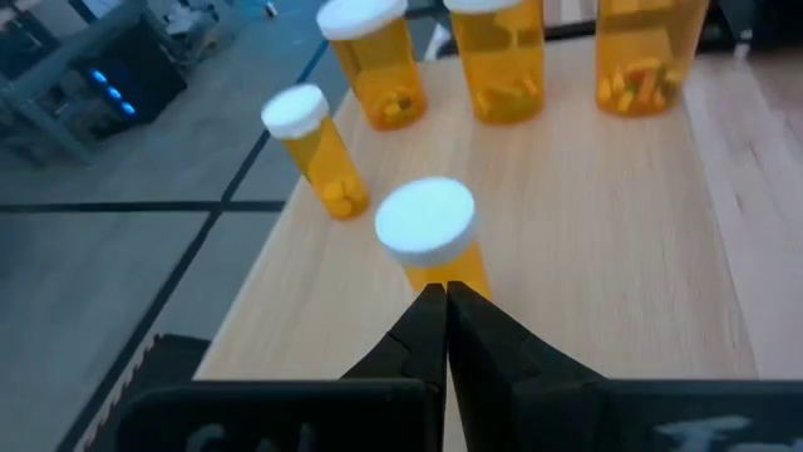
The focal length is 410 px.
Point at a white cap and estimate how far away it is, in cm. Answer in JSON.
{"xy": [424, 224], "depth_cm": 11.1}
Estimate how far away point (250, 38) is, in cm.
329.0
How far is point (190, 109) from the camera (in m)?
2.756
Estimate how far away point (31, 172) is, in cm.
283.5
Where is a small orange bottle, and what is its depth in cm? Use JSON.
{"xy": [296, 119], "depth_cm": 16.1}
